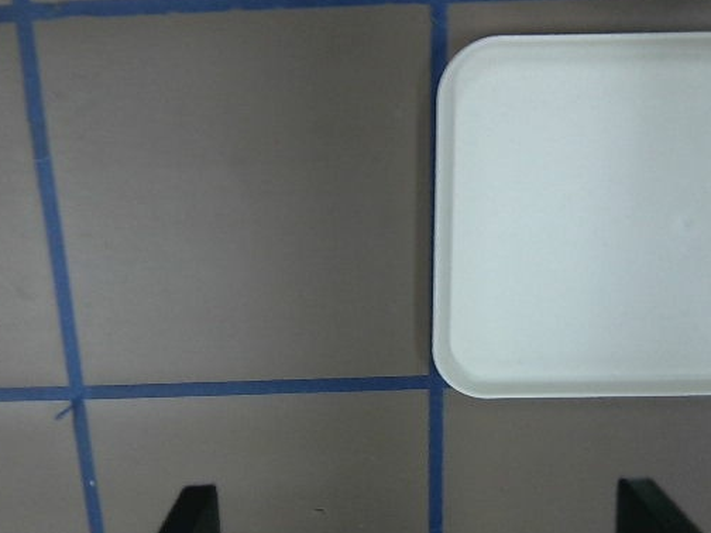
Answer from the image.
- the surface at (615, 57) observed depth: 373 millimeters
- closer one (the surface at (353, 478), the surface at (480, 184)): the surface at (480, 184)
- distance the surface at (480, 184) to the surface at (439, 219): 32 millimeters
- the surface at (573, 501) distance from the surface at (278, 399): 216 millimeters
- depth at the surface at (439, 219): 401 millimeters
